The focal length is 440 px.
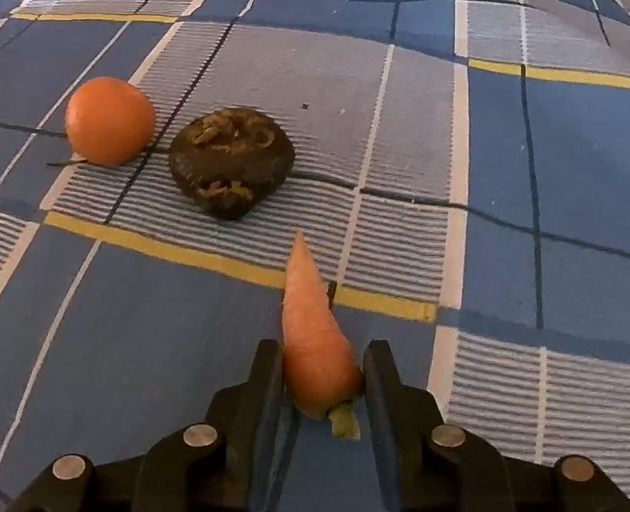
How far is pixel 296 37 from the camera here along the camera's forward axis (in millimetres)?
222

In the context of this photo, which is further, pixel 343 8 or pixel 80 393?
pixel 343 8

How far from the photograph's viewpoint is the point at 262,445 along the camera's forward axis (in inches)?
3.21

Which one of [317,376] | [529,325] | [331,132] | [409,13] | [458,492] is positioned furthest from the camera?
[409,13]

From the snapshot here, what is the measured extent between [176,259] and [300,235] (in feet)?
0.15

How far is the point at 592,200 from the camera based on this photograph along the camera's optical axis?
170mm

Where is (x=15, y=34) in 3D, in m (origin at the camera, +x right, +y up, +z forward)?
(-0.225, 0.161, 0.235)

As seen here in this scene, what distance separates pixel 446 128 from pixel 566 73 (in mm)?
88

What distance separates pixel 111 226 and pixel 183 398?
76 mm

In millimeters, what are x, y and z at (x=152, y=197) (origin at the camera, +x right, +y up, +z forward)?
(-66, 23, 166)

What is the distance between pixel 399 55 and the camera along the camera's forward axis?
0.21 metres

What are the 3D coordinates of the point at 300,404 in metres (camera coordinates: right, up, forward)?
(-0.004, -0.042, 0.118)

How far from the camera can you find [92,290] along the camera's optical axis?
0.14 m

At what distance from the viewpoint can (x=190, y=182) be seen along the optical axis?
149 millimetres

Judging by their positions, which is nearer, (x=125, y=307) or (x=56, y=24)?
(x=125, y=307)

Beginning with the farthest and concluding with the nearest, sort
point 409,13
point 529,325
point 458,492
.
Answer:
point 409,13 > point 529,325 > point 458,492

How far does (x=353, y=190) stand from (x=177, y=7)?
188 mm

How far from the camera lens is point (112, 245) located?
154 millimetres

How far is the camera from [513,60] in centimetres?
20.9

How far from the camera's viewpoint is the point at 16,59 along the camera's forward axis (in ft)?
0.72

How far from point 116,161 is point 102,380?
0.09 meters

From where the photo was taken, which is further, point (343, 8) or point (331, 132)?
point (343, 8)

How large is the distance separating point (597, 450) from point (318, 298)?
0.369ft
